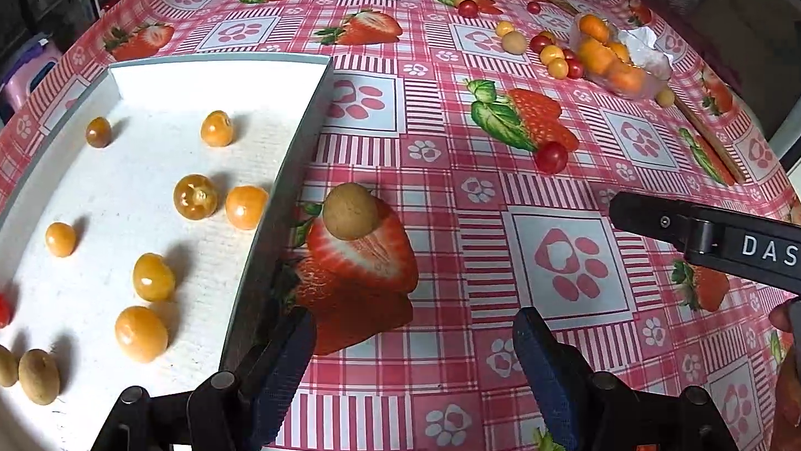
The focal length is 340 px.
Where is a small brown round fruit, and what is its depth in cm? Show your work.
Pixel: (350, 217)
Edges: (344, 183), (354, 239)
Apparent span = √((354 - 344)² + (239 - 183)²) = 57 px
Actual span ≈ 2.6 cm
Distance from the camera = focal length × actual span / apparent span = 340 × 2.6 / 57 = 15.5 cm
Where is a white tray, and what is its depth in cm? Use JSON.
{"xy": [141, 102], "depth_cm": 19.8}
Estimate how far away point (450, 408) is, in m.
0.127
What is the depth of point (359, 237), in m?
0.158
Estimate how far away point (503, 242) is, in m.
0.176
